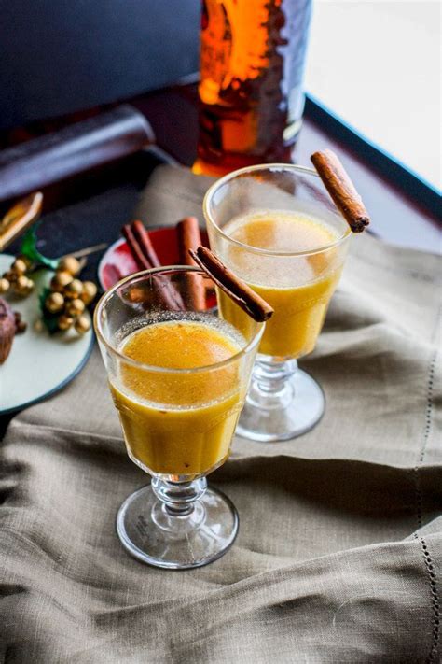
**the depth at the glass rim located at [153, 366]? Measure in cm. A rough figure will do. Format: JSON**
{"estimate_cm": 60}

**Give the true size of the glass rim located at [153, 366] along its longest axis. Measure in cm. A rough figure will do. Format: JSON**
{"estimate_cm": 8}

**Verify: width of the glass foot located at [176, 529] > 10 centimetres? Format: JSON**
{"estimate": false}

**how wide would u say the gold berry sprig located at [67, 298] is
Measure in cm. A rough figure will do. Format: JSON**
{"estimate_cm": 3}

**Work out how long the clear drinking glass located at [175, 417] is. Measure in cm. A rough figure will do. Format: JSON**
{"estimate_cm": 15}

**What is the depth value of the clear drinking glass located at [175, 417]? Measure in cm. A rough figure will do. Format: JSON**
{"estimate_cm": 62}

